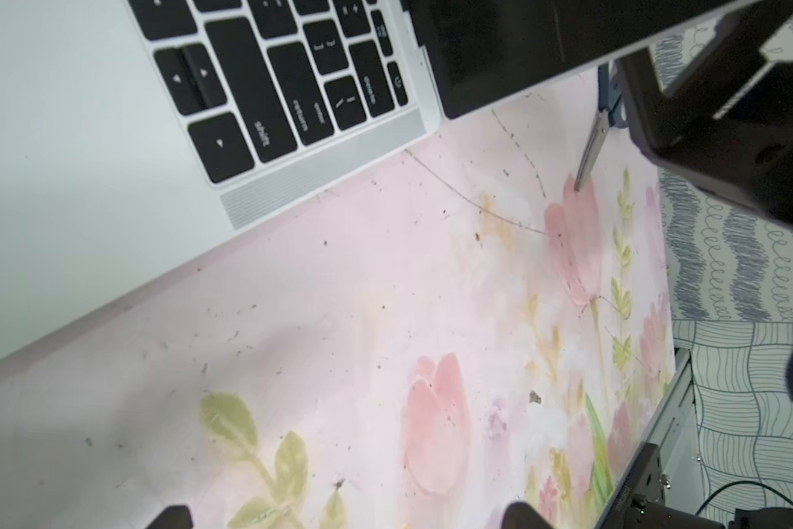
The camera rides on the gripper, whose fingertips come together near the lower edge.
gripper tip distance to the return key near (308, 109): 128 mm
